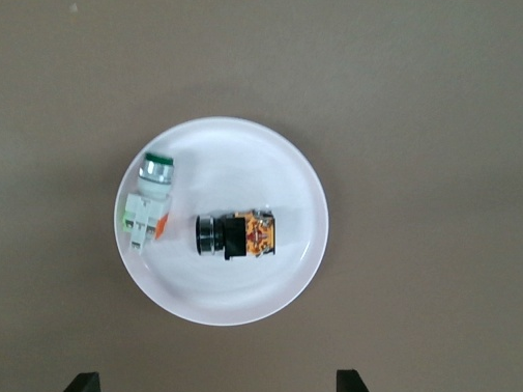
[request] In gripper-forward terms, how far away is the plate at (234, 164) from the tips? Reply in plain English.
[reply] For the fingertips to be even with the plate, the arm must advance 19.5 cm.
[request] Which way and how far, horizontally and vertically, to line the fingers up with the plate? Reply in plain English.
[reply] The planar move that aligns the end effector with the plate is 0.4 cm to the right and 9.7 cm up.
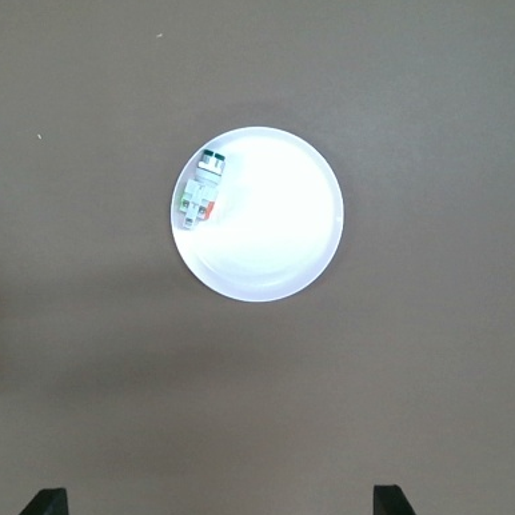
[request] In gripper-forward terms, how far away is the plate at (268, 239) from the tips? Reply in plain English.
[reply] For the fingertips to be even with the plate, the arm must advance 41.9 cm.
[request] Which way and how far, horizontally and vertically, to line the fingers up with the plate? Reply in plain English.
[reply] The planar move that aligns the end effector with the plate is 3.0 cm to the right and 8.8 cm up.
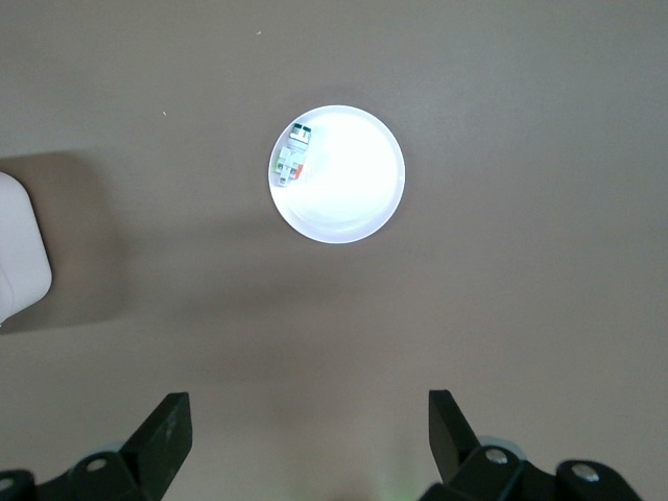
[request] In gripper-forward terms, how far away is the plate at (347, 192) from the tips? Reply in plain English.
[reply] For the fingertips to be even with the plate, the arm must advance 41.4 cm.
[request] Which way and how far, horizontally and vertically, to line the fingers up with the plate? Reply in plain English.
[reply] The planar move that aligns the end effector with the plate is 3.0 cm to the right and 9.6 cm up.
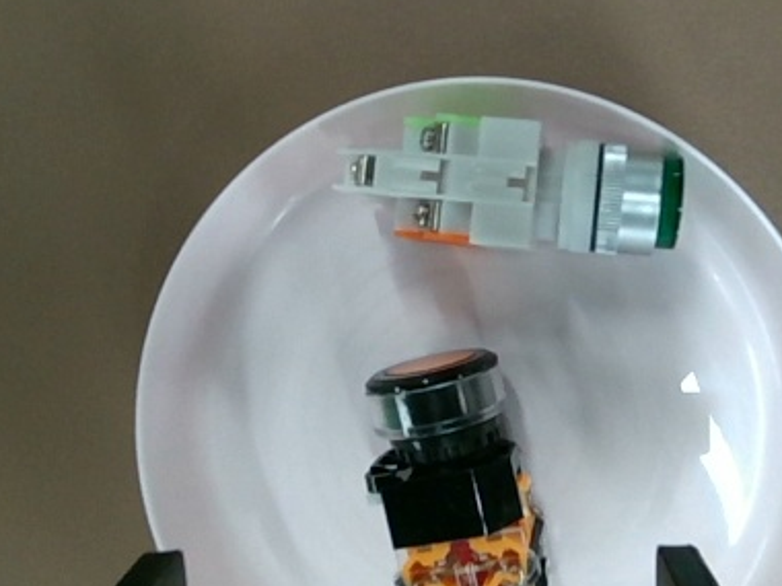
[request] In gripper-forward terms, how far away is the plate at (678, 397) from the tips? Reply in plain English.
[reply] For the fingertips to be even with the plate, the arm must advance 5.0 cm.
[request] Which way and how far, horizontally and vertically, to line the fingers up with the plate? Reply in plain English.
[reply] The planar move that aligns the end effector with the plate is 6.5 cm to the right and 2.1 cm up.
